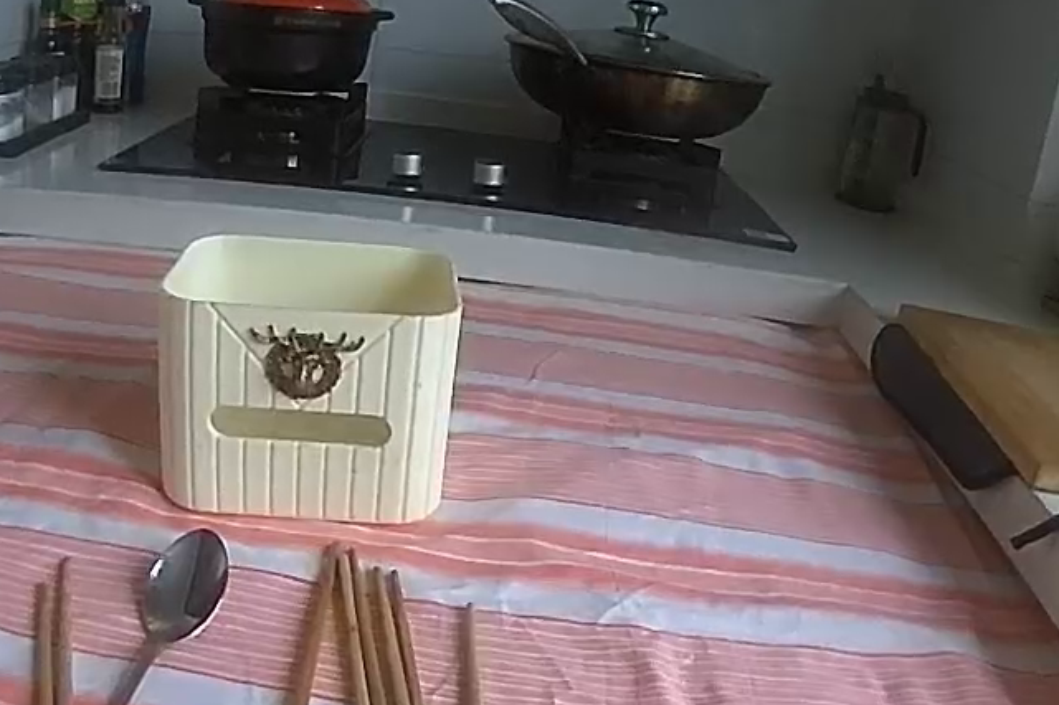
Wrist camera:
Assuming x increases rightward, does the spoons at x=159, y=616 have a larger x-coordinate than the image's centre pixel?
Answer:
no
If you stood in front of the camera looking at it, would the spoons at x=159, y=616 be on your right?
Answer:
yes
